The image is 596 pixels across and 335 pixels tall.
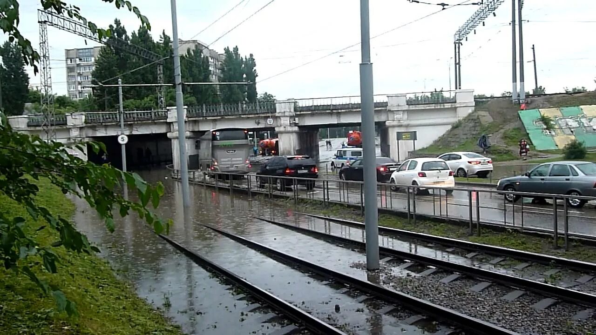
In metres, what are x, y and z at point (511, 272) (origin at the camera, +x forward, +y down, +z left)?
(10.65, 1.90, -3.85)

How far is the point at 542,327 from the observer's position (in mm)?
7594

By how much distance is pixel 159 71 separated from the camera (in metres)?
56.5

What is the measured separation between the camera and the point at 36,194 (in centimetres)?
394

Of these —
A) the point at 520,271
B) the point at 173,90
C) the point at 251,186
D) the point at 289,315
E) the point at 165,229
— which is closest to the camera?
the point at 165,229

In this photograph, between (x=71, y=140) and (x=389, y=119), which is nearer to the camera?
(x=71, y=140)

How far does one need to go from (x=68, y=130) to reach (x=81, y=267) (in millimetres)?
47190

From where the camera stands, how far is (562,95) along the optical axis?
49.3 meters

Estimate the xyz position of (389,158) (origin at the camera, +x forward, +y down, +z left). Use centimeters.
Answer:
(3198, -49, -494)

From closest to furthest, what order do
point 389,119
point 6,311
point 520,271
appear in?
point 6,311 → point 520,271 → point 389,119

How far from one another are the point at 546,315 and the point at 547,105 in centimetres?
4390

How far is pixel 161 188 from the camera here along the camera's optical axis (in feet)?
10.9

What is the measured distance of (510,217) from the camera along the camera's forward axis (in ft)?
46.4

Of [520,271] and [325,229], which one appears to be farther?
[325,229]

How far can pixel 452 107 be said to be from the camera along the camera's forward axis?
49531 millimetres

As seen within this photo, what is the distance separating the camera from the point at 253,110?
54375mm

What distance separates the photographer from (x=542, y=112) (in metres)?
46.8

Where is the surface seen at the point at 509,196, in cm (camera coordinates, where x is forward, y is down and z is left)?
(1427, 70, -512)

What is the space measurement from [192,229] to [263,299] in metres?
9.30

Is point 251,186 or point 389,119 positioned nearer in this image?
point 251,186

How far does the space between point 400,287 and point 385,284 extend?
0.39 m

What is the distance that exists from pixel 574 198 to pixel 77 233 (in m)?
11.1

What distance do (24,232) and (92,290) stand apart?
698cm
